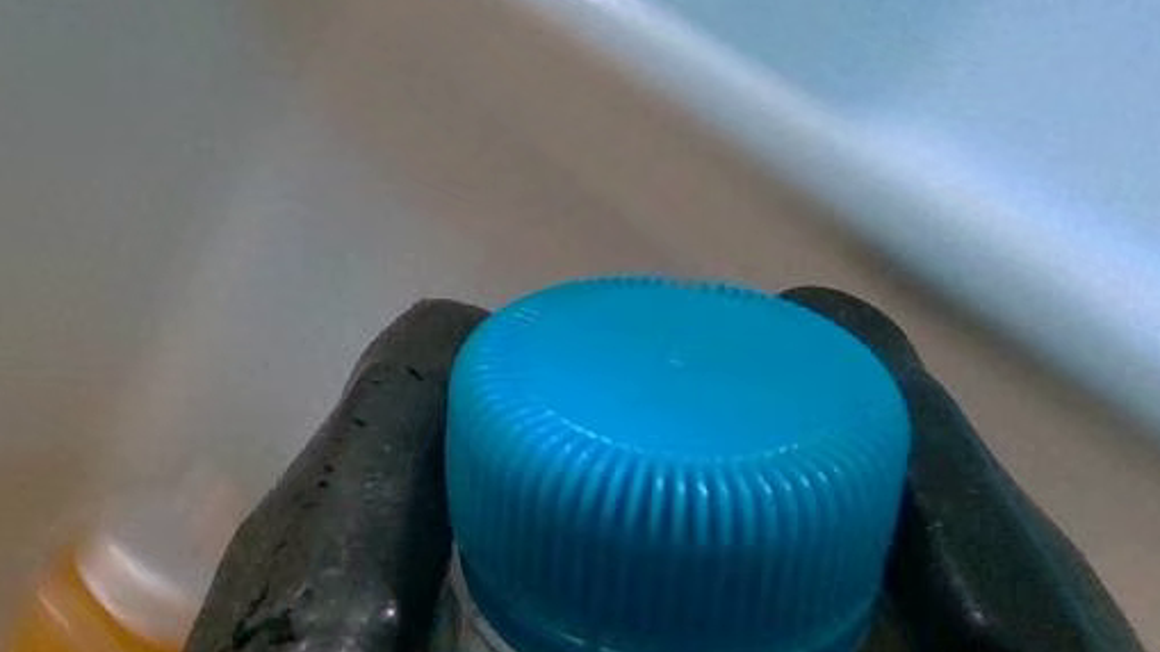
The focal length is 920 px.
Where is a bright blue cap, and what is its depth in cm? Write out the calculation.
Position in the image: (675, 454)
Edge pixels: (447, 472), (894, 515)
Span in the image = √((894 − 447)² + (515 − 472)²) = 449 px
Actual span ≈ 3.0 cm
Depth = focal length × actual span ÷ span in the image = 920 × 3.0 ÷ 449 = 6.1 cm
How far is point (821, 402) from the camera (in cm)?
6.2
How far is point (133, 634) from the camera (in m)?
0.197
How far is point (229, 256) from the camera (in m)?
0.229
